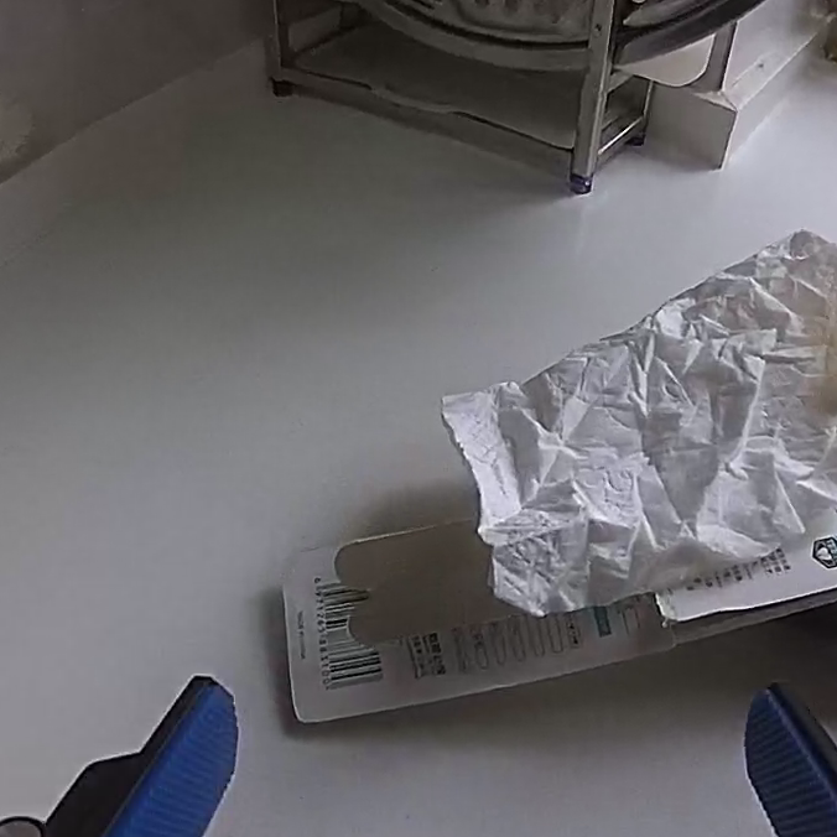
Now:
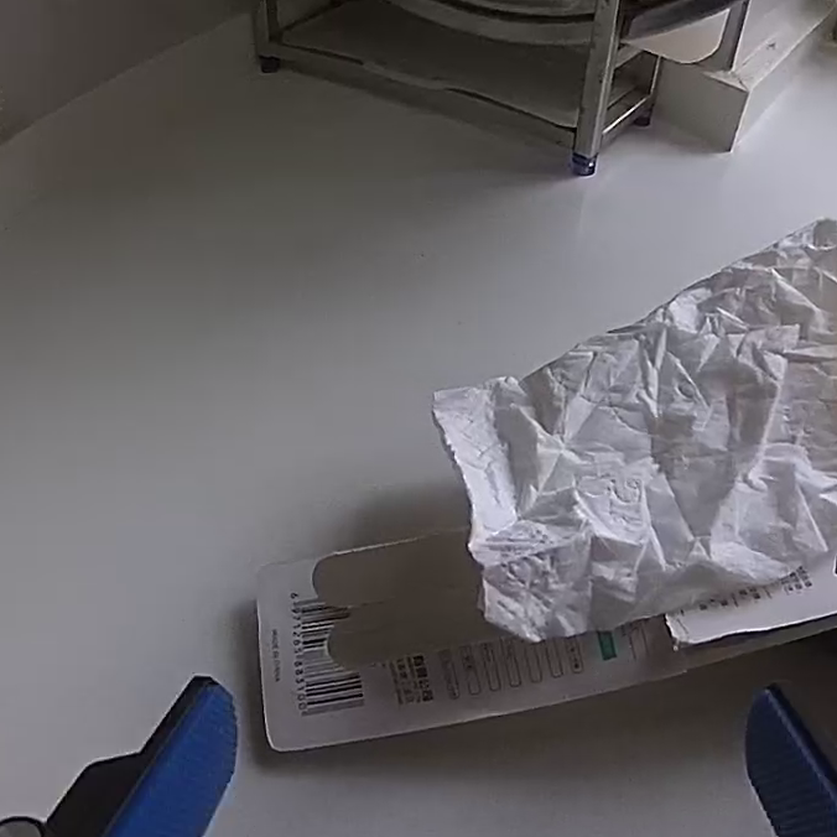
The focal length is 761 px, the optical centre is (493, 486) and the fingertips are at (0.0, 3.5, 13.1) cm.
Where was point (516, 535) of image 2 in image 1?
[521, 520]
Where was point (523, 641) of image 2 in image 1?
[528, 617]
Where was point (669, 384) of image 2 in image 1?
[657, 385]
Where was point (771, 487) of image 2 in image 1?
[752, 475]
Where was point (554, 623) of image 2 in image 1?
[556, 598]
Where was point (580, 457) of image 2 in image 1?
[577, 452]
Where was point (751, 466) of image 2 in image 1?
[733, 456]
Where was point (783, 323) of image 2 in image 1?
[761, 327]
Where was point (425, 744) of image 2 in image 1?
[438, 714]
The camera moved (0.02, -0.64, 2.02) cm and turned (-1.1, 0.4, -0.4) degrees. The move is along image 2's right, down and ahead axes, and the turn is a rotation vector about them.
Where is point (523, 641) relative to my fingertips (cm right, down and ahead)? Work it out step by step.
In image 1: (528, 617)
Lens distortion: small
Without the rotation = (528, 617) rotated by (1.1, -0.4, 0.4) degrees = (522, 602)
Disparity in y = 602 - 641 = -39 px
Pixels from centre = 602 - 486 = 116 px
Depth = (focal length × move down - pixels from centre × move ahead) / disparity = (761 × (-0.64) - 116 × 2.02) / (-39) = (-487.04 - 234.32) / (-39) = -721.36 / (-39) = 18.5 cm
Right of the camera = (x - centre x) × depth / focal length = (523 - 493) × 18.5 / 761 = 0.7 cm
Down from the camera = (y - centre y) × depth / focal length = (641 - 486) × 18.5 / 761 = 3.8 cm
From the fingertips = (right, down, depth) - fingertips = (0.7, 3.8, 18.5) - (0.0, 3.5, 13.1) = (0.7, 0.3, 5.4) cm
Between the fingers? no
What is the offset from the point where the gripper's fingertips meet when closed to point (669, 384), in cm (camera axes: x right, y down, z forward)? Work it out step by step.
In image 1: (657, 385)
Lens distortion: small
Without the rotation = (657, 385) rotated by (1.1, -0.4, 0.4) degrees = (653, 371)
Disparity in x = 653 - 669 = -16 px
Pixels from centre = 653 - 493 = 160 px
Depth = (focal length × move right - pixels from centre × move ahead) / disparity = (761 × 0.02 - 160 × 2.02) / (-16) = (15.22 - 323.2) / (-16) = -307.98 / (-16) = 19.2 cm
Right of the camera ≈ 4.6 cm
Down from the camera ≈ -2.6 cm
From the fingertips = (right, down, depth) - fingertips = (4.6, -2.6, 19.2) - (0.0, 3.5, 13.1) = (4.6, -6.1, 6.1) cm
Between the fingers? no
